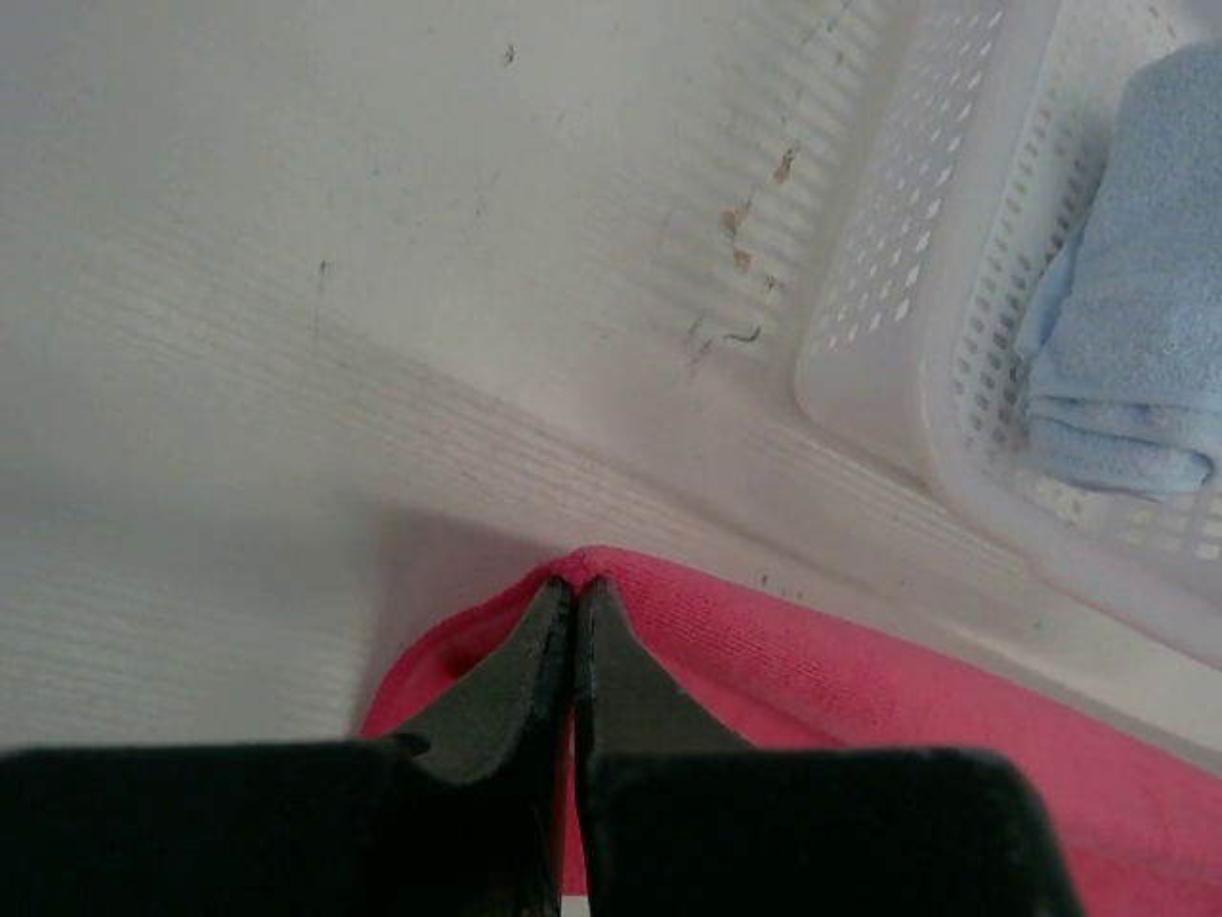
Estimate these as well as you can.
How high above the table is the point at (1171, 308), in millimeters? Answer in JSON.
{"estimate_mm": 69}
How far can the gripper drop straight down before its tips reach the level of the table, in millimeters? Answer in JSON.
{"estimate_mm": 93}
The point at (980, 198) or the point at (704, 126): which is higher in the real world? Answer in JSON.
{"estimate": "point at (980, 198)"}
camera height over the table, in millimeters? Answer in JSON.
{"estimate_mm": 230}
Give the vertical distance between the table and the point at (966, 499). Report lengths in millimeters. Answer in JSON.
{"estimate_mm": 103}
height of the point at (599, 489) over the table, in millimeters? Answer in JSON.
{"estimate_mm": 0}
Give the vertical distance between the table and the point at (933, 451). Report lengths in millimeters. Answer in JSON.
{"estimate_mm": 104}
